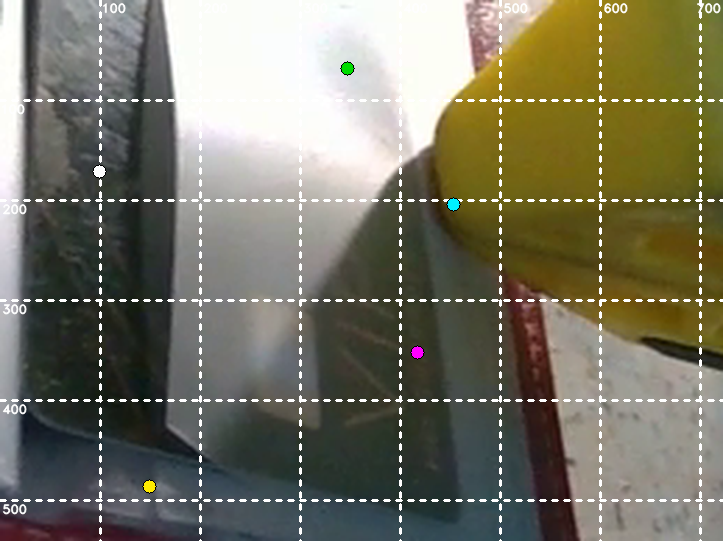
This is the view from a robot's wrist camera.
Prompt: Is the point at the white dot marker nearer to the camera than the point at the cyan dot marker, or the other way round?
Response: The point at the white dot marker.

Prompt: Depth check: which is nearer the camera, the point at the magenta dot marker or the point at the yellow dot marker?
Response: The point at the yellow dot marker.

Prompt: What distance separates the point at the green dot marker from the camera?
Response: 13.2 centimeters.

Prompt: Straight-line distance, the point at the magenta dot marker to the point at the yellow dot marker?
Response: 4.4 centimeters.

